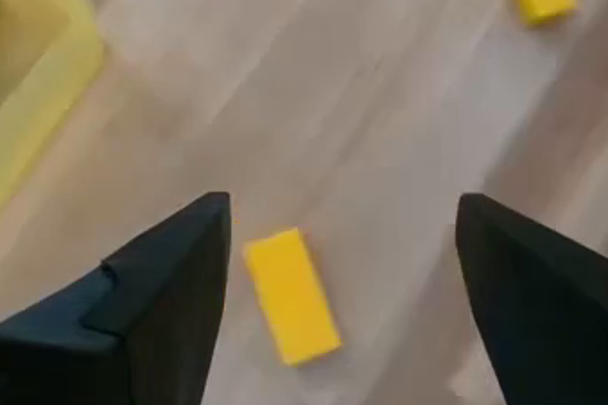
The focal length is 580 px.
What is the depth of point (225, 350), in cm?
29.2
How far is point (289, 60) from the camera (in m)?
0.32
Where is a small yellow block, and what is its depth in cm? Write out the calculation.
Location: (291, 296)
Opposite edges: (270, 238), (313, 357)
Apparent size = sqrt((313 - 270)**2 + (357 - 238)**2) = 127 px
Physical size ~ 6.1 cm
Distance = focal length * physical size / apparent size = 580 * 6.1 / 127 = 27.9 cm
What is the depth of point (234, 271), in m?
0.30
